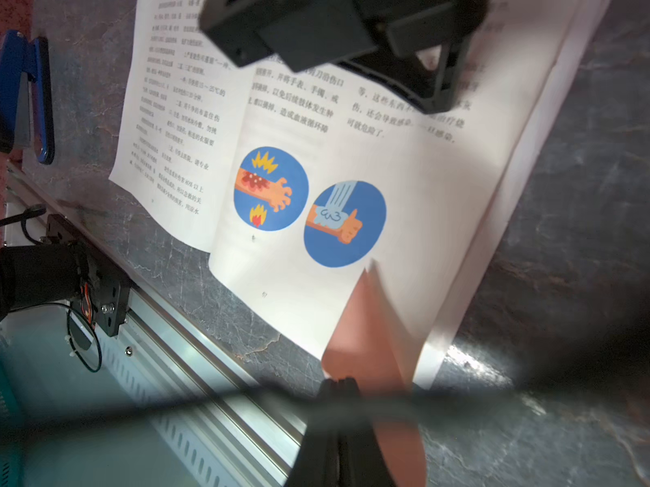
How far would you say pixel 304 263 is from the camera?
183 millimetres

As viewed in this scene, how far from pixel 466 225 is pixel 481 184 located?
0.02m

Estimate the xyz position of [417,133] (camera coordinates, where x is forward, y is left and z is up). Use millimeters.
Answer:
(144, -50, 55)

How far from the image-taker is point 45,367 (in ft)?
1.45

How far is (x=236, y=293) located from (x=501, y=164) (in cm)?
19.6

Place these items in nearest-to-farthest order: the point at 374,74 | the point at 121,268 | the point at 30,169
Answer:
1. the point at 374,74
2. the point at 121,268
3. the point at 30,169

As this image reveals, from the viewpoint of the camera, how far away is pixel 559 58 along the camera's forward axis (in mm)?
118

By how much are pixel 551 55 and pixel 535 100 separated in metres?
0.02

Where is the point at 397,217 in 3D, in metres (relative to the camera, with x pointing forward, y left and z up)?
(0.153, -0.041, 0.014)

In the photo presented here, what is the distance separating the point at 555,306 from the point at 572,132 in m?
0.07

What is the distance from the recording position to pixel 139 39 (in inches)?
10.97

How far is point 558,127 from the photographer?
4.70 inches

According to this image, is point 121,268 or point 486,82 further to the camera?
point 121,268

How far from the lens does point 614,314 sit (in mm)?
113

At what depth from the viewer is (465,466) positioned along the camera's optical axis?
0.15 metres

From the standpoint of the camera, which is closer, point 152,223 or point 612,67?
point 612,67

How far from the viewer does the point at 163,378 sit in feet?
0.93
